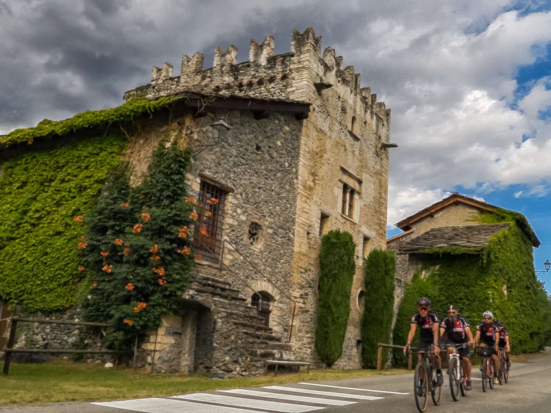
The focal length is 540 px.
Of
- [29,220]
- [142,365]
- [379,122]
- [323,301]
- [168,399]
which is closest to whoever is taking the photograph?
[168,399]

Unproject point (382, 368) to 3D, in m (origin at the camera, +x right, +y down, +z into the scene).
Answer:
(4.15, 6.32, 20.73)

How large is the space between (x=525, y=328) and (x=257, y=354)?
69.0 feet

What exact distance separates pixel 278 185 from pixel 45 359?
326 inches

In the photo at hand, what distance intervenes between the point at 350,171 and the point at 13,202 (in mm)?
12304

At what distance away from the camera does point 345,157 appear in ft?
71.0

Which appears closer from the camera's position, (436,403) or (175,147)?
(436,403)

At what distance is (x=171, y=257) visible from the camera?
12684 mm

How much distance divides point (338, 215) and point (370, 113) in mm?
5815

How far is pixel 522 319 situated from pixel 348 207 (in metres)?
13.0

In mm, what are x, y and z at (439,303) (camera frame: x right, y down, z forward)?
(7740, 4575, 25042)

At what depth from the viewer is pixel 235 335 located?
487 inches

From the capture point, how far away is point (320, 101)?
20.0 meters

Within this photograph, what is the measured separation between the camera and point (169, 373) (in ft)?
40.1

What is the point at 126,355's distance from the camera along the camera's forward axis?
1240 centimetres

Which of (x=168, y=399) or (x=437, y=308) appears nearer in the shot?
(x=168, y=399)

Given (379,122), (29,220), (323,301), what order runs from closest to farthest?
1. (29,220)
2. (323,301)
3. (379,122)

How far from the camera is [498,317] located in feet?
80.3

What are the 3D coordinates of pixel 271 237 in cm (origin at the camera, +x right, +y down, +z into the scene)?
(-11, 97, 1688)

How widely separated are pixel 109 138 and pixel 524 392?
12.0m

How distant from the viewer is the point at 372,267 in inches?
865

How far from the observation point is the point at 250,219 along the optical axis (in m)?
15.9

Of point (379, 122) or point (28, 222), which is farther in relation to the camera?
point (379, 122)
